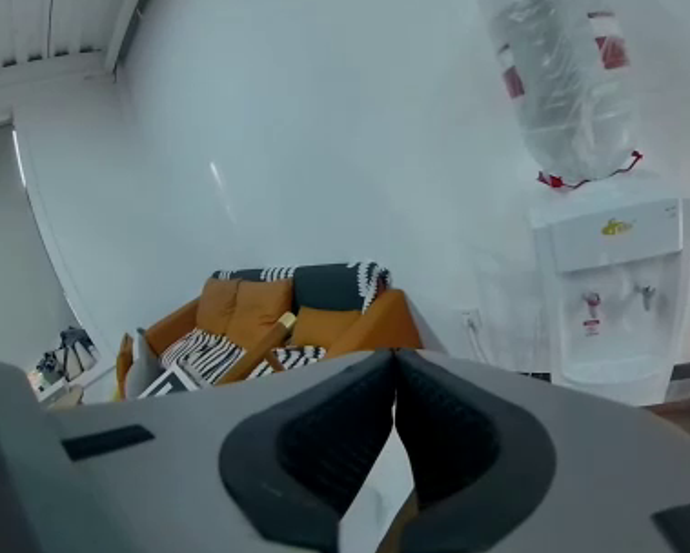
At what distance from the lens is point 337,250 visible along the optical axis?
1.175 meters

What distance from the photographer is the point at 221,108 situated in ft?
3.991

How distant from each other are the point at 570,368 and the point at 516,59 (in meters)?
0.671

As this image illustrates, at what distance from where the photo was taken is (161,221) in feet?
7.800

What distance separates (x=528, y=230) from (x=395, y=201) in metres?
0.434

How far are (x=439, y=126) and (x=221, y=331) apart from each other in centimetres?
160.4

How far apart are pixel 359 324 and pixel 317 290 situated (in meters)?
0.370

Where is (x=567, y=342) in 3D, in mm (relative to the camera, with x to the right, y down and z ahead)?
(470, 169, 490)

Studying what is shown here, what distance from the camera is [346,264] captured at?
1.171 meters

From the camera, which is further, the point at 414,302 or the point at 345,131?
the point at 414,302

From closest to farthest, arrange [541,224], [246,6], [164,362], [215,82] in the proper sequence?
[541,224] < [246,6] < [215,82] < [164,362]

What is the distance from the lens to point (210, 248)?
6.478 ft

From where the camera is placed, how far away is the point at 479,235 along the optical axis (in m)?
0.760

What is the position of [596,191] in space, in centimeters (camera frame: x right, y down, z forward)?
(45.5, -13.4, 35.7)

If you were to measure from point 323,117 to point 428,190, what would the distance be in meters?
0.471

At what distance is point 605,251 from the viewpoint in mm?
344

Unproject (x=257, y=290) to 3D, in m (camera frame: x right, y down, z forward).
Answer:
(-0.468, 0.080, 1.500)

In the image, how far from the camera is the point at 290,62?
845 millimetres

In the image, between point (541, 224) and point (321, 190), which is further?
point (321, 190)

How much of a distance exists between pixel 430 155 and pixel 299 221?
69.0cm

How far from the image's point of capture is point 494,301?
0.847 m

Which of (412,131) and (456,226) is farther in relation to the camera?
(456,226)

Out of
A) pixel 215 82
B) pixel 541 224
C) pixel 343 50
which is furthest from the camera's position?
pixel 215 82
